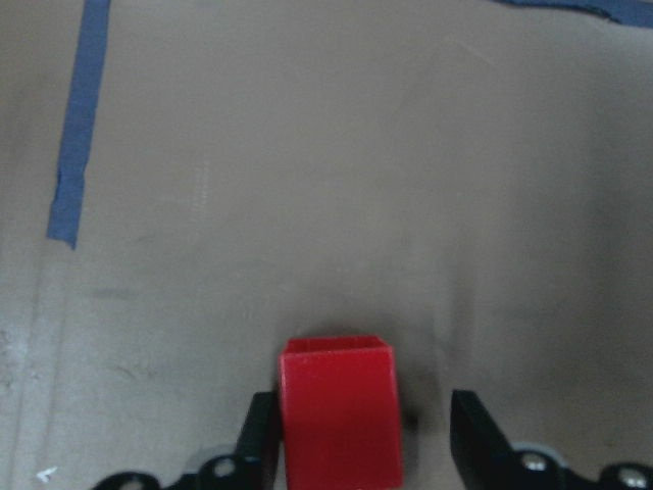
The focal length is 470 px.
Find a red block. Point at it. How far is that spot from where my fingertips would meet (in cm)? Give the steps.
Where the fingertips would meet: pixel (363, 415), depth ≈ 16.0 cm
Red block: pixel (339, 380), depth ≈ 12.6 cm
Forward = object depth − fingertip depth = 12.6 − 16.0 = -3.4 cm
Right of the fingertips ≈ -0.9 cm
Down from the fingertips ≈ -2.2 cm
Straight-line distance = √(forward² + right² + down²) = √((-3.4)² + (-0.9)² + (-2.2)²) = 4.1 cm
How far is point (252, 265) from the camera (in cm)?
16.1
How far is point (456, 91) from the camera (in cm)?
16.7
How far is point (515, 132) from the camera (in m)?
0.167
